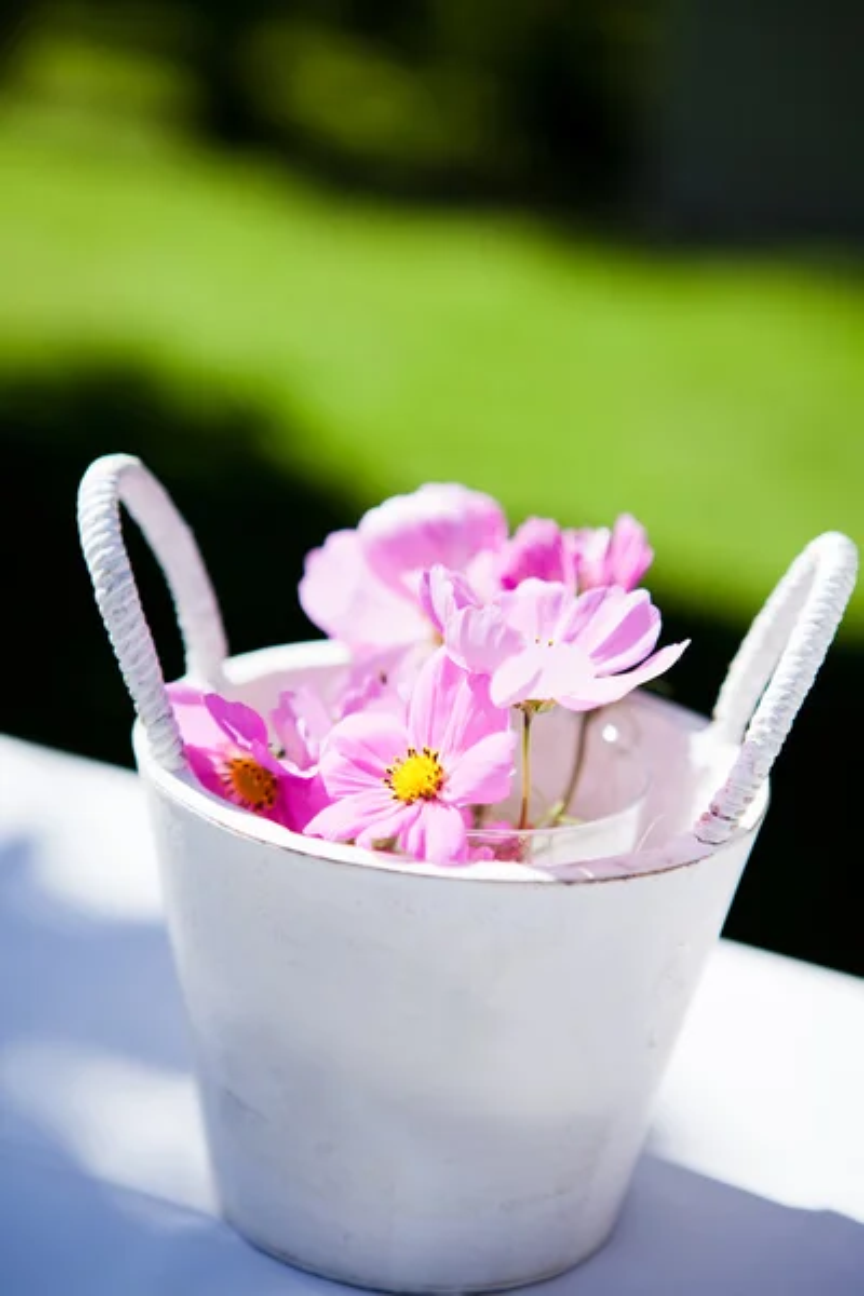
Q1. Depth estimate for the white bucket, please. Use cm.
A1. 75.1cm

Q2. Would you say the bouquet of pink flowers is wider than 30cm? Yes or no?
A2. no

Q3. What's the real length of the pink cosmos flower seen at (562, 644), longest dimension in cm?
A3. 6.3cm

